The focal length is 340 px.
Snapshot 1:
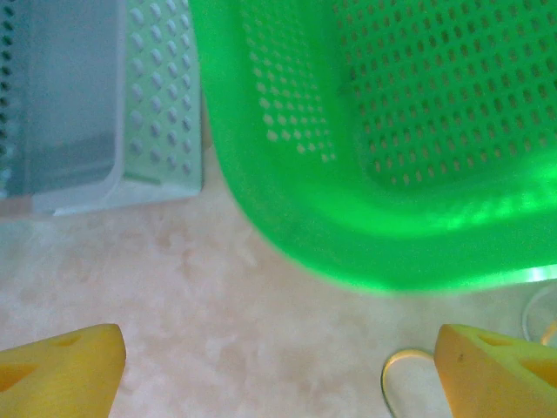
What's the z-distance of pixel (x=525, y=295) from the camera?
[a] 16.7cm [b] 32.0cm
[a]

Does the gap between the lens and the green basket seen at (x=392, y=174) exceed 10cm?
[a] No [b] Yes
[b]

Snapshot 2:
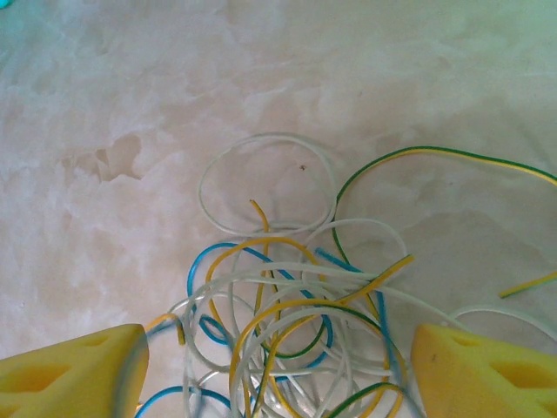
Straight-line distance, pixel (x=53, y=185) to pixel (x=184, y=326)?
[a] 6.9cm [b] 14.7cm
[b]

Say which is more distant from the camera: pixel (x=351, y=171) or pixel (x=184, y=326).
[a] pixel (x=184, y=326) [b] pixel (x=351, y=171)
[a]

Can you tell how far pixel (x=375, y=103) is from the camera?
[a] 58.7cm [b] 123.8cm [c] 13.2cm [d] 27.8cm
[c]

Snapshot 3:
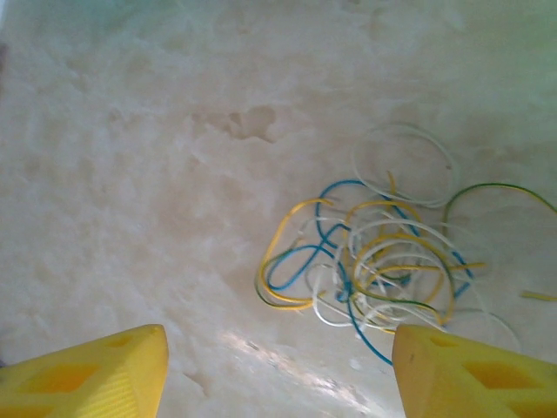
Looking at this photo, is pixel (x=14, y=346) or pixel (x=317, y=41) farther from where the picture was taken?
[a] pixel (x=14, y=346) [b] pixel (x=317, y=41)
[a]

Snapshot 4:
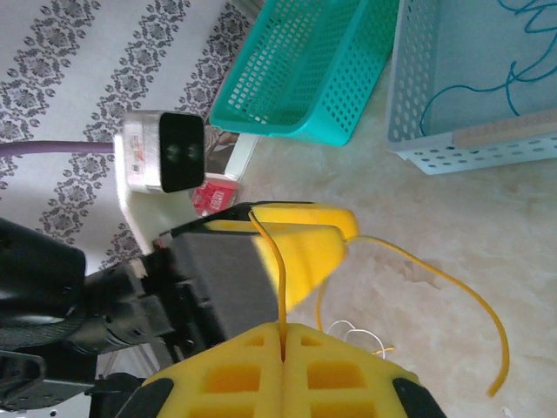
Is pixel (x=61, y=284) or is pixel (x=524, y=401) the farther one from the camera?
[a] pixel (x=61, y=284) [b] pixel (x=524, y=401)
[b]

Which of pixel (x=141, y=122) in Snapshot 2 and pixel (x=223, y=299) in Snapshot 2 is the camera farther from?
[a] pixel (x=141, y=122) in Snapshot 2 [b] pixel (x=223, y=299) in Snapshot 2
[a]

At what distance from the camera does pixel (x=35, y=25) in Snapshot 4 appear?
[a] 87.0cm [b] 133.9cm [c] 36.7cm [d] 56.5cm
[d]

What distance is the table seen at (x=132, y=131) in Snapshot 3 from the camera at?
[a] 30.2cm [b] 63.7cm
[a]

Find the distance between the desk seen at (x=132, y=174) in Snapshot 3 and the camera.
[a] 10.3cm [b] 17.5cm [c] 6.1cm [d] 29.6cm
[d]

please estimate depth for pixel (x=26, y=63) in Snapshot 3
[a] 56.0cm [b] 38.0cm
[b]

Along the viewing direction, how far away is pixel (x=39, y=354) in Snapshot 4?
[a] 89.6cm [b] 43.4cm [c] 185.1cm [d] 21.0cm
[d]

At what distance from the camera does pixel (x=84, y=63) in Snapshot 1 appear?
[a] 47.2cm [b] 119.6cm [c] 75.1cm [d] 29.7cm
[d]

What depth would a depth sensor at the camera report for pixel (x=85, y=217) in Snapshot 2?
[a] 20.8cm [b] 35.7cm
[a]

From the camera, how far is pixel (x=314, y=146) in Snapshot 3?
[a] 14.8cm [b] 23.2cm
[b]

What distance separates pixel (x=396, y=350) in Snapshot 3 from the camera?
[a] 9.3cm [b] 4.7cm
[a]

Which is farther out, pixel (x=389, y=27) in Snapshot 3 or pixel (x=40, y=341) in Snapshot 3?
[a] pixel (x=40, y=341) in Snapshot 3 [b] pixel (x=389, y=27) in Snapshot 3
[a]

